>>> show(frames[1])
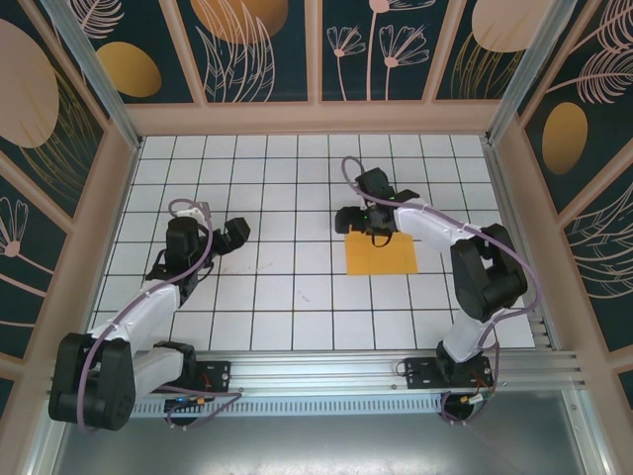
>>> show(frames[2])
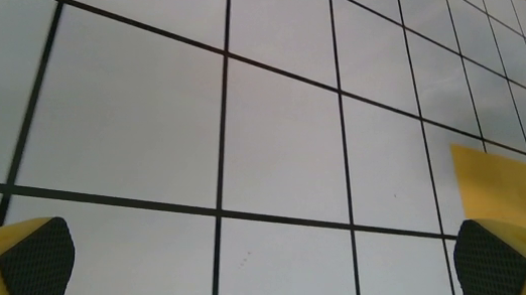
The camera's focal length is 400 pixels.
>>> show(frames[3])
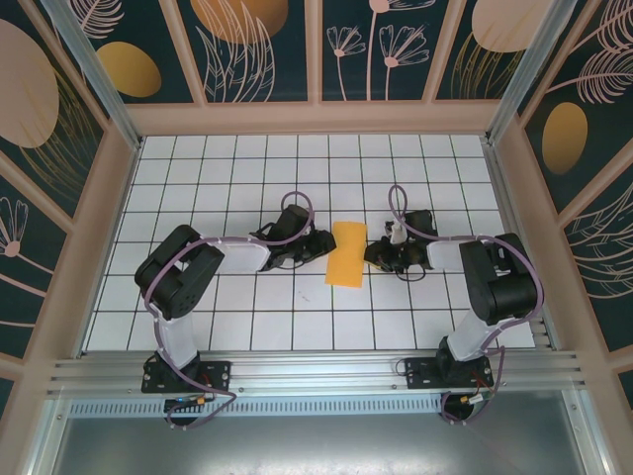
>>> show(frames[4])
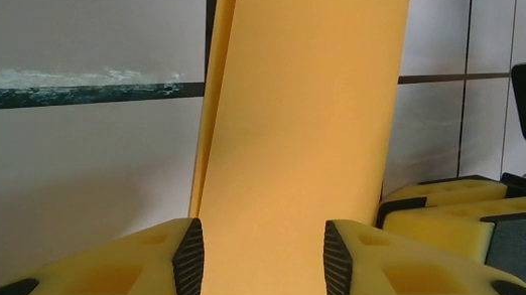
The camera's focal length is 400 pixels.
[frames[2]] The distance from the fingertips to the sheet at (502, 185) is 39 cm.
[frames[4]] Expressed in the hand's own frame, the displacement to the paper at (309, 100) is 2 cm right, 1 cm up and 6 cm forward.
